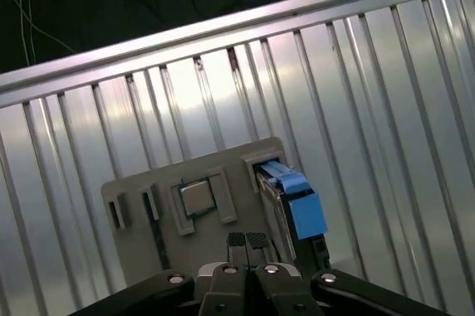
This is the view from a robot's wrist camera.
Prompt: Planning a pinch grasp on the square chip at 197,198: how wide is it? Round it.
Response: I'd estimate 0.03 m.

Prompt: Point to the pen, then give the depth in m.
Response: This photo doesn't show any pen.

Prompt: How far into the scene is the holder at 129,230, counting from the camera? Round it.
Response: 0.36 m from the camera.

